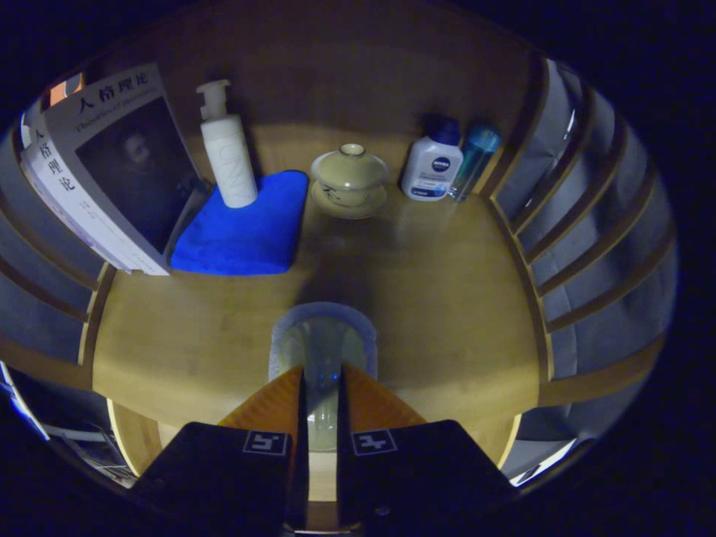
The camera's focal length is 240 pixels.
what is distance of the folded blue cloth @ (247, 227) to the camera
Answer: 0.225 m.
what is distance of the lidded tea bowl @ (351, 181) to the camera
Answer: 0.215 m.
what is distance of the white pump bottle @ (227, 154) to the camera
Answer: 0.191 m.
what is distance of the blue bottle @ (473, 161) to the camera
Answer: 0.248 m.
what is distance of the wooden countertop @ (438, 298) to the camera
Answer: 0.225 m.
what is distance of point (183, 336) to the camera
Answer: 0.172 m.
